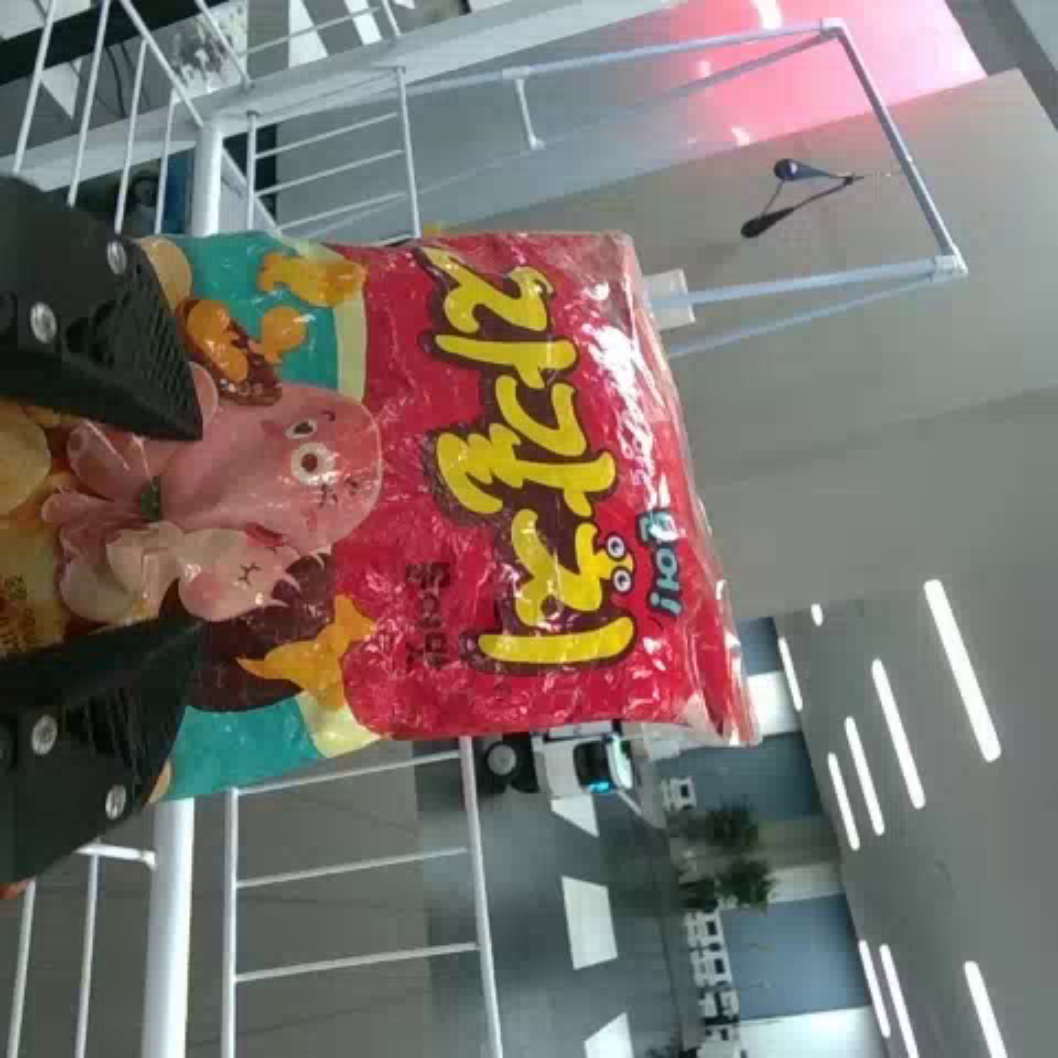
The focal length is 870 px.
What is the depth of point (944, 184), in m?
1.49
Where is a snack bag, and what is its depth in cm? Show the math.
Position in the image: (433, 530)
Edges: (282, 238), (331, 754)
Apparent span = sqrt((331 - 282)^2 + (754 - 238)^2) = 518 px
Actual span ≈ 13.5 cm
Depth = focal length * actual span / apparent span = 870 * 13.5 / 518 = 22.7 cm
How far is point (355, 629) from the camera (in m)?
0.21
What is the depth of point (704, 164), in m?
1.64
